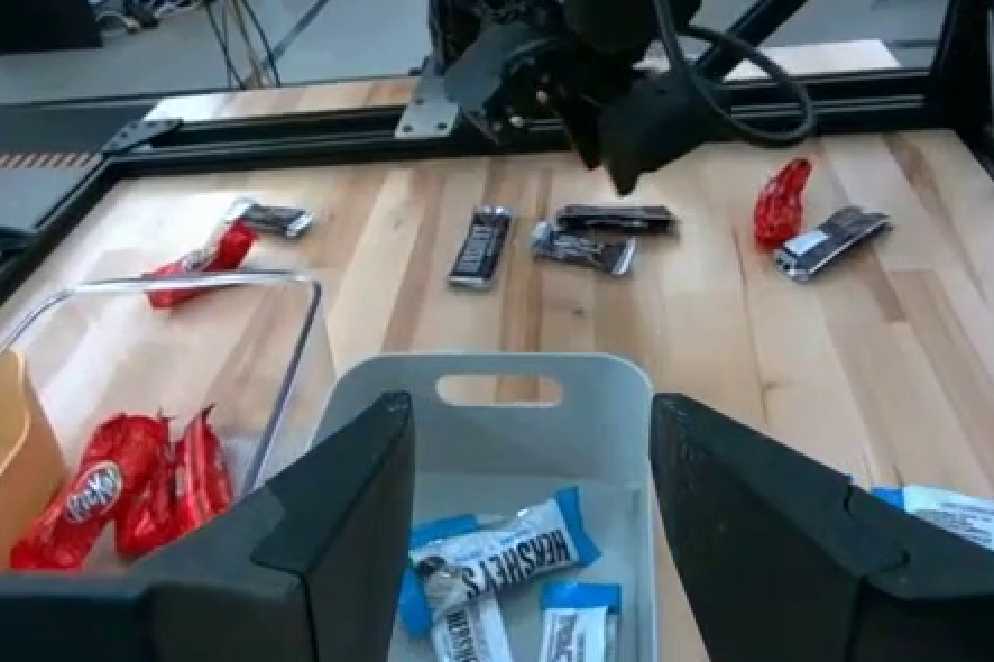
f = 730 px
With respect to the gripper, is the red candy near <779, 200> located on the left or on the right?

Right, that's it.

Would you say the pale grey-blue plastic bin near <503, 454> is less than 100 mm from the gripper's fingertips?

no

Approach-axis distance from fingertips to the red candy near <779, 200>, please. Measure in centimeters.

About 38.7 cm, forward only.

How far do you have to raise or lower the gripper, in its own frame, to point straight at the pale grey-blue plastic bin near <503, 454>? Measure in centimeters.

The gripper should go 13.8 cm down.

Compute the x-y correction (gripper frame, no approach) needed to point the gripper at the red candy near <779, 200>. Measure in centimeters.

You'd move 19.9 cm right and 5.1 cm down.

